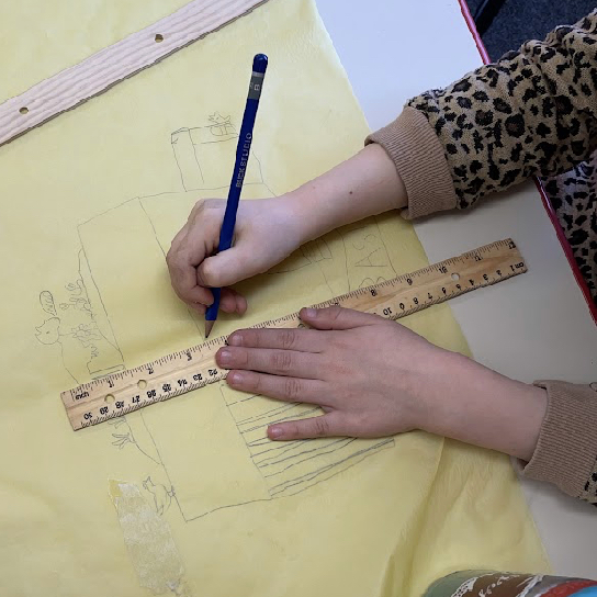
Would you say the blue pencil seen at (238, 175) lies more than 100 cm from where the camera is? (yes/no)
no
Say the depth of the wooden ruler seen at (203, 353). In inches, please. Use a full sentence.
Seen from the camera, the wooden ruler seen at (203, 353) lies at a depth of 25.8 in.
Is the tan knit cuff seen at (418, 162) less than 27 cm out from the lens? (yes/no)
no
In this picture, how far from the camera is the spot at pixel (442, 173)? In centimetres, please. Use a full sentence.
The distance between the lens and the spot at pixel (442, 173) is 68.1 cm.
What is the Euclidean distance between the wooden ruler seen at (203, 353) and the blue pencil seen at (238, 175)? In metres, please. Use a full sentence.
Measured point to point, the wooden ruler seen at (203, 353) and the blue pencil seen at (238, 175) are 0.118 m apart.
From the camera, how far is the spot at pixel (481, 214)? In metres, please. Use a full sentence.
The distance from the camera to the spot at pixel (481, 214) is 0.712 m.
